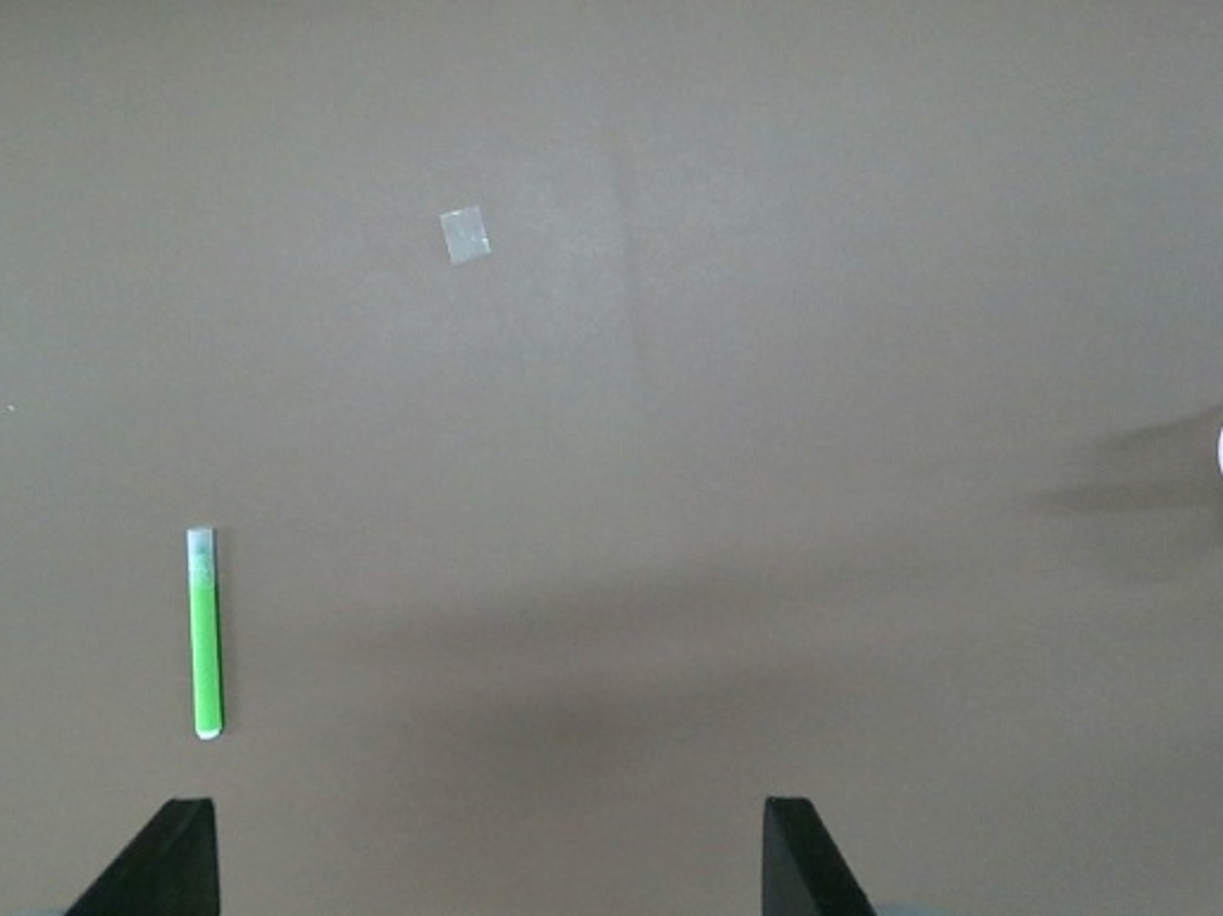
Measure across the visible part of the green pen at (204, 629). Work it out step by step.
True span ≈ 13.2 cm
Endpoints: (200, 527), (210, 737)
Apparent span = sqrt((210 - 200)^2 + (737 - 527)^2) = 210 px
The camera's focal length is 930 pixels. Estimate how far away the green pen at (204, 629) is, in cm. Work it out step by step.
Depth = focal length * true span / apparent span = 930 * 13.2 / 210 = 58.5 cm
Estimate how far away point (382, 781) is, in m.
0.58
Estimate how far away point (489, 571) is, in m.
0.56
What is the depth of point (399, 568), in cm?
56.5
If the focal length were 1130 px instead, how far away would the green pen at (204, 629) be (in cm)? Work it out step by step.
Depth = focal length * true span / apparent span = 1130 * 13.2 / 210 = 71.0 cm
